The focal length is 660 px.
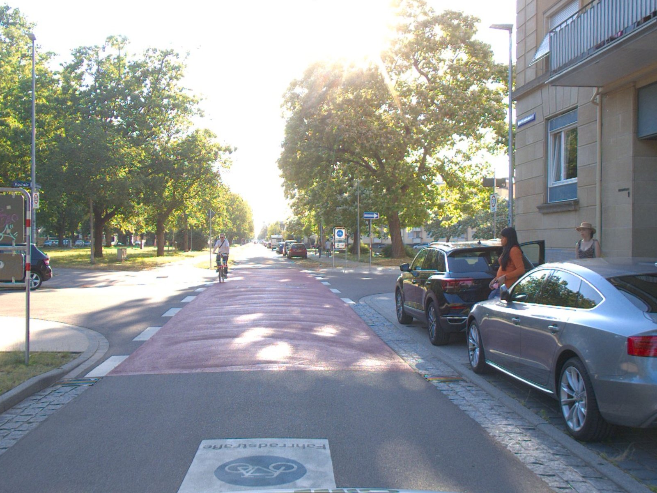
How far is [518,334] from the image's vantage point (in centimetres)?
672

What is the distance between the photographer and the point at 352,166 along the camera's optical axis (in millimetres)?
51540

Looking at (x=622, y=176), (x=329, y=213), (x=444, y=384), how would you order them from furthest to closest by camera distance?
1. (x=329, y=213)
2. (x=622, y=176)
3. (x=444, y=384)

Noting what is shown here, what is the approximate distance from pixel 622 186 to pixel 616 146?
844mm

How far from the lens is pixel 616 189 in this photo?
14.2 metres

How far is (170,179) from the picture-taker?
145ft

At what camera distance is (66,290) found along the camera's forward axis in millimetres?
21389

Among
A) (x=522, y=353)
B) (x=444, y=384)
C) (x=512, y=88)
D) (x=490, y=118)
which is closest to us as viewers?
(x=522, y=353)

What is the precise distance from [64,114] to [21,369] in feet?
114

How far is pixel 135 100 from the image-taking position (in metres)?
39.4

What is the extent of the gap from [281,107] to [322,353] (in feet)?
134

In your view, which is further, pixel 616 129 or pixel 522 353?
pixel 616 129

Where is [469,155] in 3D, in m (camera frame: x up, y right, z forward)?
(5.77, 9.37, 44.36)

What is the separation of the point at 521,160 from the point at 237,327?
10752 mm

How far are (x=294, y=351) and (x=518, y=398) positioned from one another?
145 inches

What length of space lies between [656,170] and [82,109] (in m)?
33.9

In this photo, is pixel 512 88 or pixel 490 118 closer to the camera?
pixel 512 88

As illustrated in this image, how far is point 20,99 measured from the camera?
1583 inches

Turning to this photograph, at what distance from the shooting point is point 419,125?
38.8m

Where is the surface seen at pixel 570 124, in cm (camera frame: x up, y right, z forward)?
(287, 595, 1645)

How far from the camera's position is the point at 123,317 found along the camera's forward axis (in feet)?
45.7

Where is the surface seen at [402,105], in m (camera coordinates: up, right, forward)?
(8.01, 4.37, 39.51)

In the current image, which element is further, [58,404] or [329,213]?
[329,213]
